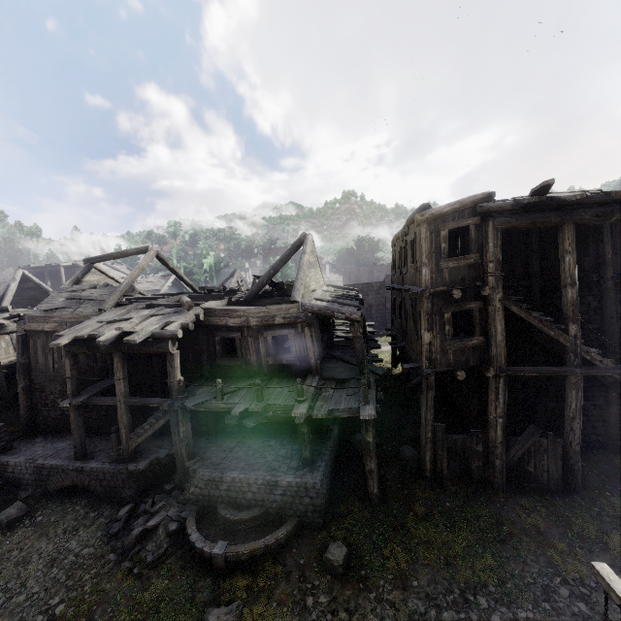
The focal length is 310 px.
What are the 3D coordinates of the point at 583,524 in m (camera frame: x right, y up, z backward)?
(8.30, -6.50, -9.43)

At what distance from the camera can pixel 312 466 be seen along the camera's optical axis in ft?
35.9

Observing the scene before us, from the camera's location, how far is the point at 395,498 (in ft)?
35.2

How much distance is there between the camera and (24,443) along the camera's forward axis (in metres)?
14.7

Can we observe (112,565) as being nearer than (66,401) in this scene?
Yes

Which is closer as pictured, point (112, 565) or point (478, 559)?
point (478, 559)

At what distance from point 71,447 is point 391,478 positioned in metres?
14.0

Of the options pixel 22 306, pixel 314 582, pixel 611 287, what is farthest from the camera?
pixel 22 306

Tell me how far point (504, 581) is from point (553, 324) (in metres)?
7.69

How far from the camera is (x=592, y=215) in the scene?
973 centimetres

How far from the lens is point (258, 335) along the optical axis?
13.2 meters

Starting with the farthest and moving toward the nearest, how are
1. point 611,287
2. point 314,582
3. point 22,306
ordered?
point 22,306 → point 611,287 → point 314,582

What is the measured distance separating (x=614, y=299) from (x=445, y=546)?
10.8 metres

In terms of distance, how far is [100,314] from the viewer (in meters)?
13.9

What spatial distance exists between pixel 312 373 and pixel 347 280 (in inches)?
1603

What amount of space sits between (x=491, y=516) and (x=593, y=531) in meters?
2.66

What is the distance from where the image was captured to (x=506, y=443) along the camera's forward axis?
10.7 meters

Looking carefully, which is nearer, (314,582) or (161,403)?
(314,582)

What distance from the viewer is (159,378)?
553 inches

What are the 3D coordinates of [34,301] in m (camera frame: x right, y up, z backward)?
(-23.28, 0.78, -26.19)

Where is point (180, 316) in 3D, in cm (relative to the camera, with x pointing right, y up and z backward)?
(-518, -25, -1241)

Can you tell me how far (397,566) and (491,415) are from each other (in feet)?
18.2

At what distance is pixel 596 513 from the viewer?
966 centimetres
